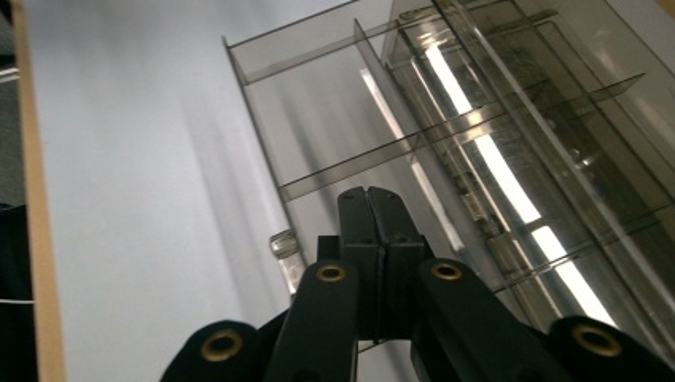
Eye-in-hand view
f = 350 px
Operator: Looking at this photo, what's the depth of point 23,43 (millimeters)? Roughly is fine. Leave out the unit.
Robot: 271
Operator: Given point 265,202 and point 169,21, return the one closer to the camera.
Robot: point 265,202
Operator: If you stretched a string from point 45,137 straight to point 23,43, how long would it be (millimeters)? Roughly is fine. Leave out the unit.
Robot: 94
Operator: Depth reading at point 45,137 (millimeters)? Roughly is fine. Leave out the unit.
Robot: 241
